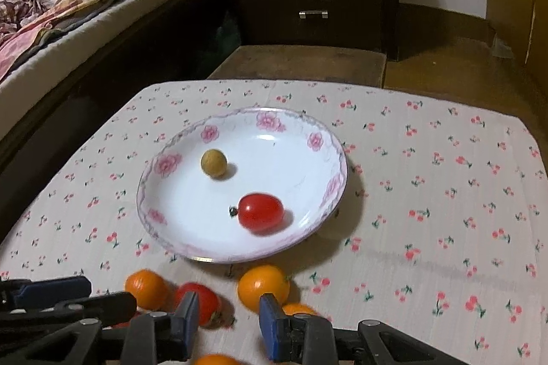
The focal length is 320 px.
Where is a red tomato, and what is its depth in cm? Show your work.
Position in the image: (261, 213)
Opposite edges: (243, 226), (275, 197)
Apparent size = √((275 − 243)² + (226 − 197)²) = 43 px
Actual size ≈ 3.4 cm
Depth = focal length × actual size ÷ apparent size = 320 × 3.4 ÷ 43 = 25.3 cm
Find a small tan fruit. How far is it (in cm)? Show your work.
Position in the image: (213, 163)
Opposite edges: (209, 149), (218, 179)
Apparent size = √((218 − 209)² + (179 − 149)²) = 31 px
Actual size ≈ 3.0 cm
Depth = focal length × actual size ÷ apparent size = 320 × 3.0 ÷ 31 = 31.0 cm
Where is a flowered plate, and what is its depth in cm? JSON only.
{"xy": [157, 165], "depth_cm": 30.5}
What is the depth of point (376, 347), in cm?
7.2
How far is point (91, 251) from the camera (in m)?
0.299
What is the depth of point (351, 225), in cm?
24.4
